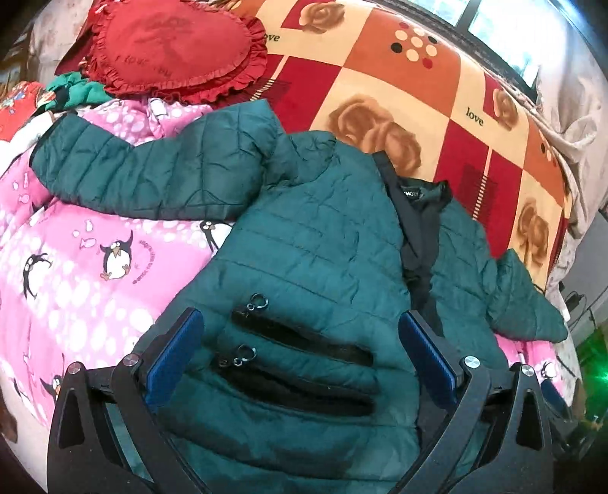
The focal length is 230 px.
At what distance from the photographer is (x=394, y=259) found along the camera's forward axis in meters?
0.29

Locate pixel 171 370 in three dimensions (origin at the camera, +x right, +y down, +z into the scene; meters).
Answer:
(-0.051, 0.047, 0.072)

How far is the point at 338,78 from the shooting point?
386 millimetres

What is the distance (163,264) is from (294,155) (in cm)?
20.3

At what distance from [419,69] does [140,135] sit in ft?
1.90

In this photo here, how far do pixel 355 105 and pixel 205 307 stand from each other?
0.44 meters

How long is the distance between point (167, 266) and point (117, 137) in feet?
0.83

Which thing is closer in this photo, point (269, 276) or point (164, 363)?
point (164, 363)

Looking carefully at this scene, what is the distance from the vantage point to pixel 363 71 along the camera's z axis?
0.37m

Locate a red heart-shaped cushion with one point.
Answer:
[175, 49]

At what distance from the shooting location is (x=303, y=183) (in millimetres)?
298

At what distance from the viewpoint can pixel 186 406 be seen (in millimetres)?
97

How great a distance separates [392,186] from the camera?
36.7 cm

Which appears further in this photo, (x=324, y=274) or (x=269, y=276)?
(x=324, y=274)

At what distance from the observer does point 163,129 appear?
313mm

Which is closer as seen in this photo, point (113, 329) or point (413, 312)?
point (413, 312)

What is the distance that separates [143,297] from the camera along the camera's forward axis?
148 mm

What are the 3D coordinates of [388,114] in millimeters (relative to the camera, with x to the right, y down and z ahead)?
(174, -270, 389)
